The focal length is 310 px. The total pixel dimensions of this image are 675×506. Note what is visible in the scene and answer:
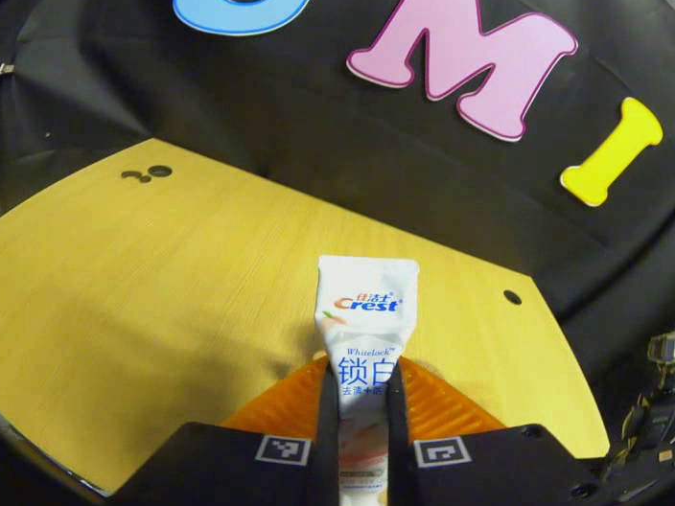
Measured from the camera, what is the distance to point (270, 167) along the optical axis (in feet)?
2.067

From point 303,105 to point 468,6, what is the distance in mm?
370

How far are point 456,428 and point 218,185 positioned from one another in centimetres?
60.8

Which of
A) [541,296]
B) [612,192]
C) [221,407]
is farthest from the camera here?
[541,296]

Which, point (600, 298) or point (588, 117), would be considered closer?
point (588, 117)

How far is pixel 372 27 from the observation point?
1.232 feet

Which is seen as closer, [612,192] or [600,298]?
[612,192]

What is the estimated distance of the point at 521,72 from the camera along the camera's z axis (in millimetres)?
375

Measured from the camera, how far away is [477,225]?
638 mm

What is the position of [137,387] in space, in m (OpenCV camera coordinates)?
(-0.209, 0.162, 0.238)

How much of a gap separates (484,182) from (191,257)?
560mm

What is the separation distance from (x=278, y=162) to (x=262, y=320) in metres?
0.396

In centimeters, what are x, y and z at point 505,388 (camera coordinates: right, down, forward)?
(25.8, 25.4, 39.2)

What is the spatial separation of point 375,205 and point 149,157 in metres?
0.528

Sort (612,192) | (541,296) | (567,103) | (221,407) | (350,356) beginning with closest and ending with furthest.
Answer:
(350,356)
(221,407)
(567,103)
(612,192)
(541,296)

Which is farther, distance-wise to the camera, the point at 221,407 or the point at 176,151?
the point at 176,151

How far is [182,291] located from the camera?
1.179ft

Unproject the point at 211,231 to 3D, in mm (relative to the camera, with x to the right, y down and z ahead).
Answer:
(-205, -36, 467)

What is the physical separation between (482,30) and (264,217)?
0.549 metres

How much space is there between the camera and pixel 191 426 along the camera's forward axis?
75mm

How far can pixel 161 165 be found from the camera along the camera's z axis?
1.826 ft

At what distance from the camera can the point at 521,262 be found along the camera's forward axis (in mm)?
681

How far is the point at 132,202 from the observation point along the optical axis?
0.440m
